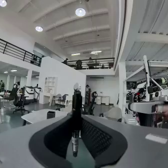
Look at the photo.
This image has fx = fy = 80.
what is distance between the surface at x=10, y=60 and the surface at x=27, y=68 About 138.1 centimetres.
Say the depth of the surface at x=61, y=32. Around 608.0 centimetres.
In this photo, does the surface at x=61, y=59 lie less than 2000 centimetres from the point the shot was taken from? yes
